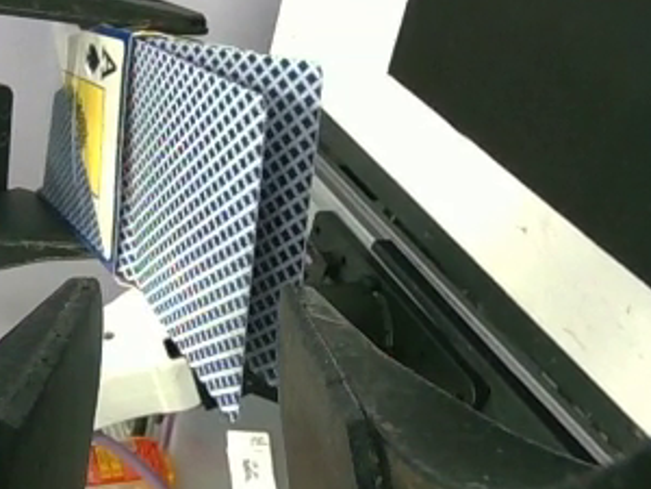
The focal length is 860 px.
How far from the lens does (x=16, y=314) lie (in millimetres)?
799

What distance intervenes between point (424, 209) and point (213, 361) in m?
0.37

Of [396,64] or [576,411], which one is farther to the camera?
[396,64]

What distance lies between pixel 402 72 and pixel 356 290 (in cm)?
14.1

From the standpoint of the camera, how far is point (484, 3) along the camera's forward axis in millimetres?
480

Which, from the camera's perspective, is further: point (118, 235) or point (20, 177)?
point (20, 177)

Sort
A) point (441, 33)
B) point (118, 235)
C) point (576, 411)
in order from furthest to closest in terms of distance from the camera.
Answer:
point (441, 33), point (576, 411), point (118, 235)

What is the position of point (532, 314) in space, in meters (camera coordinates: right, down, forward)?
(0.105, 0.035, 0.463)

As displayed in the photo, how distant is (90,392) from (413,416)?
63 mm

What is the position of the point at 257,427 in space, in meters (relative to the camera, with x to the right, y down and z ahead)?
(-0.061, 0.158, 0.753)

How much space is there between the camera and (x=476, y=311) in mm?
503

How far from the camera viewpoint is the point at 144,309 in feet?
1.60

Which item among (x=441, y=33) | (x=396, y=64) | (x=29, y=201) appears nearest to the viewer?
(x=29, y=201)

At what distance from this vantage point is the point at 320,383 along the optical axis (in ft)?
0.33

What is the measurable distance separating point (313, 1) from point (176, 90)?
1.561ft

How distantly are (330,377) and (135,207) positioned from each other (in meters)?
0.12

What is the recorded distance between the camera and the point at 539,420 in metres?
0.47

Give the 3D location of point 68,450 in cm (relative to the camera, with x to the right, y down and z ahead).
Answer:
(-3.4, 2.7, 11.0)

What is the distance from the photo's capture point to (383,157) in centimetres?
57.2

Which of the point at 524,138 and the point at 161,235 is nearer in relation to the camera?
the point at 161,235

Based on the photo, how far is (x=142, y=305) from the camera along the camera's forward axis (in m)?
0.49

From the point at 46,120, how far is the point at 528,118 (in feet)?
1.36

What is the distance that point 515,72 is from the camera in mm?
461
